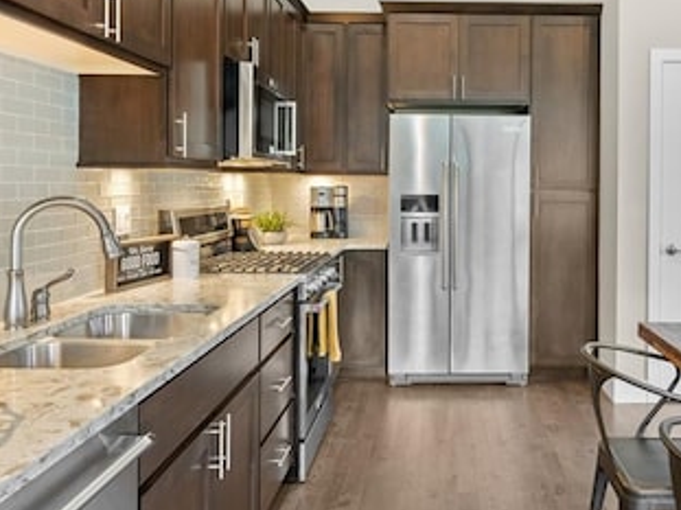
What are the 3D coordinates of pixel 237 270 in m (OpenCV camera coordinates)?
(-0.48, 0.06, 3.35)

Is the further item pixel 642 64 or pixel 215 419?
pixel 642 64

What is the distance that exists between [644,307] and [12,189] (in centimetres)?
336

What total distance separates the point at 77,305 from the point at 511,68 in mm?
3108

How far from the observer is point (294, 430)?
3.11 m

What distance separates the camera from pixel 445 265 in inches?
170

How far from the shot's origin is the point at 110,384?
1541mm

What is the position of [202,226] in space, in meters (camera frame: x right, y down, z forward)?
(-0.72, -0.17, 3.71)

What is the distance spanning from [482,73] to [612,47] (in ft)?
2.91

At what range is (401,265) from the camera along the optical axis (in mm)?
4381

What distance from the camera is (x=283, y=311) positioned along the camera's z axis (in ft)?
9.40

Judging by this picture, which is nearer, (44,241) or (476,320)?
(44,241)

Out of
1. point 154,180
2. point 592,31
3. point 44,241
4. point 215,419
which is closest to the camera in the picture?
point 215,419

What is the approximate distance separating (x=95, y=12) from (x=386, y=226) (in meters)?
3.49

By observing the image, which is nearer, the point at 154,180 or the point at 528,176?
the point at 154,180

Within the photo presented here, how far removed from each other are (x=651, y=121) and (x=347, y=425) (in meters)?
2.57

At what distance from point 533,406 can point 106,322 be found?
262 centimetres

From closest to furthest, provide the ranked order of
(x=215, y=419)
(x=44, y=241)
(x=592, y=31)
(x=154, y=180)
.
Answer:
(x=215, y=419) < (x=44, y=241) < (x=154, y=180) < (x=592, y=31)

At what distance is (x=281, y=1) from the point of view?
13.3 ft

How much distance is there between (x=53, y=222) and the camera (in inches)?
98.0

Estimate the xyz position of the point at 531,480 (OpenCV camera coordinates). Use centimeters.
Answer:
(89, 103, 302)

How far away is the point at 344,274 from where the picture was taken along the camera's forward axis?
4629mm

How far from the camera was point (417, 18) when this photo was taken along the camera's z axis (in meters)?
4.38
